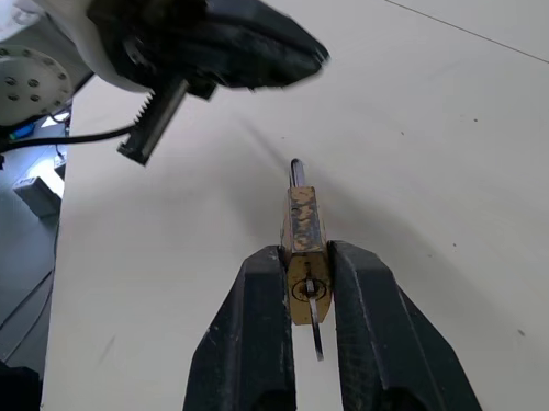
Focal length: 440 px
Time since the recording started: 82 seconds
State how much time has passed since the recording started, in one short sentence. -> 82 seconds have passed since the recording started.
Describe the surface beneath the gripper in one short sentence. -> It is a plain white tabletop with a few small dark specks and marks.
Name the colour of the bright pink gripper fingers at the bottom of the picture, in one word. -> Black
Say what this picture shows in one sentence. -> A robot's black gripper fingers hold a worn brass padlock with a key in it above a white table, with another robotic gripper at the upper left.
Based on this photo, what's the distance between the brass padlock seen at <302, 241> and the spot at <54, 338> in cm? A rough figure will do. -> Just about 23 cm.
